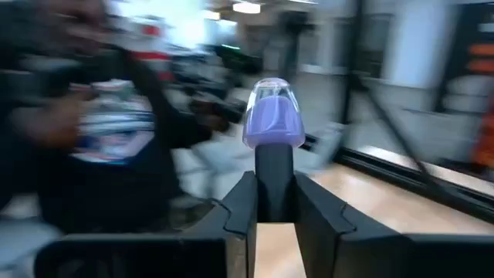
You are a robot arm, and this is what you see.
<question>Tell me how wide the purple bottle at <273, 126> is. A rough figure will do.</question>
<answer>Probably around 1 inch.</answer>
